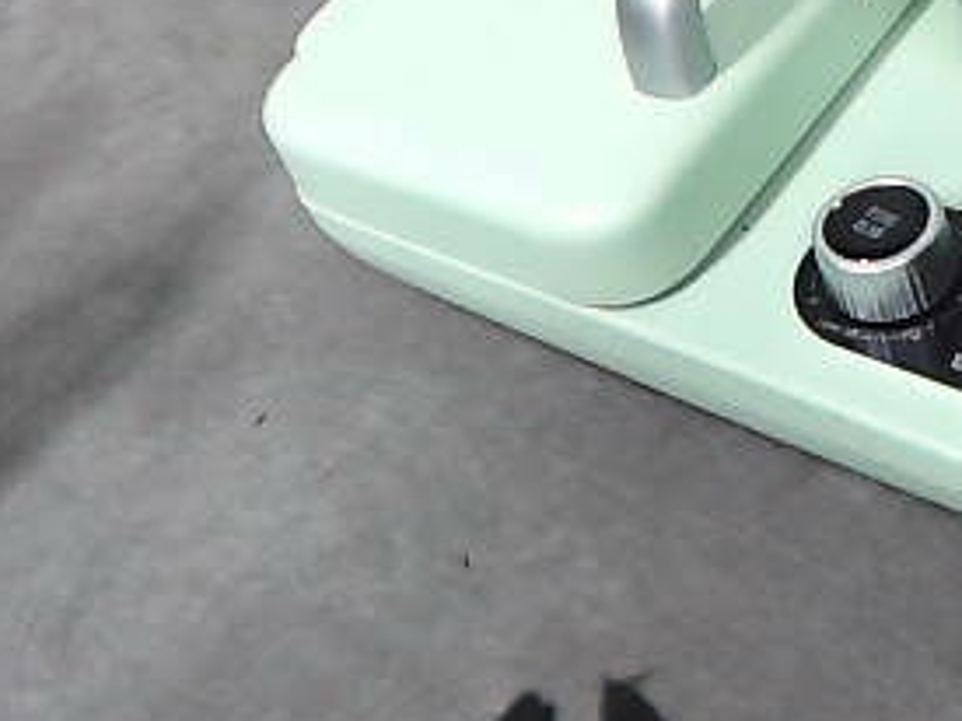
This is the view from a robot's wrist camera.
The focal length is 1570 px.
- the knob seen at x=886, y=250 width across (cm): 3.3
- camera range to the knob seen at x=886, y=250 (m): 0.389
